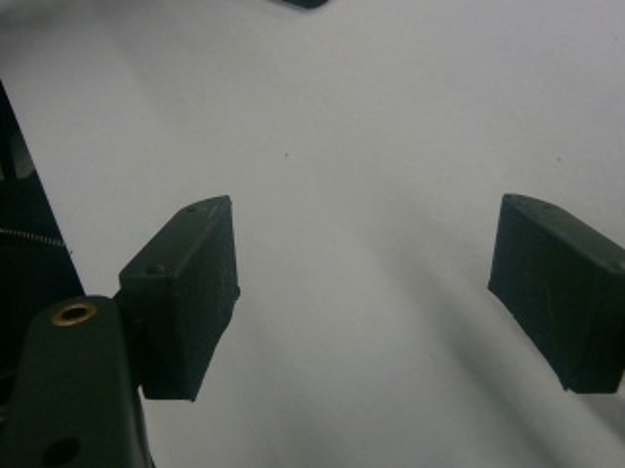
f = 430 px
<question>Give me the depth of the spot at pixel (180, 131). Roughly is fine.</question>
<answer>22 cm</answer>
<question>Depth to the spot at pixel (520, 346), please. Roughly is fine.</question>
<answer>13 cm</answer>
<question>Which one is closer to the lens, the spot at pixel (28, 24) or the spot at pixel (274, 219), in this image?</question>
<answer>the spot at pixel (274, 219)</answer>
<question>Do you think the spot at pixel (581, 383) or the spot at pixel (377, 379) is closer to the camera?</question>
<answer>the spot at pixel (581, 383)</answer>
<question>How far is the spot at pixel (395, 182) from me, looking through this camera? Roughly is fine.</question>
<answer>17 cm</answer>
